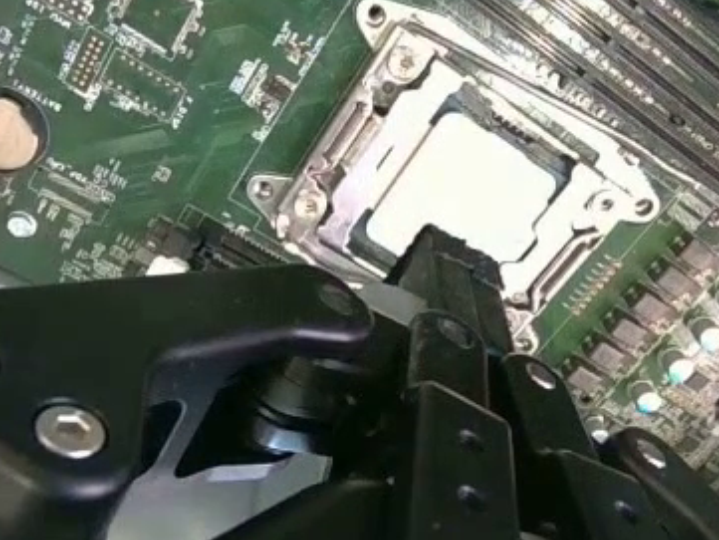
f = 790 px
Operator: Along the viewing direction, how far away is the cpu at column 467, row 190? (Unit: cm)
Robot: 22.0
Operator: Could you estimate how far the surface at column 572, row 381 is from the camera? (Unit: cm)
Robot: 25.1
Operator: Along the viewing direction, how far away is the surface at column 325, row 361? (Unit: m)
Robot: 0.111
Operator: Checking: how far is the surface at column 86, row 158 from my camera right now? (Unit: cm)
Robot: 22.4
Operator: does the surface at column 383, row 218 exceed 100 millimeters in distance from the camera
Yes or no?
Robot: Yes.
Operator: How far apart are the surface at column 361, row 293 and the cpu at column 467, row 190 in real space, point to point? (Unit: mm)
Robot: 95
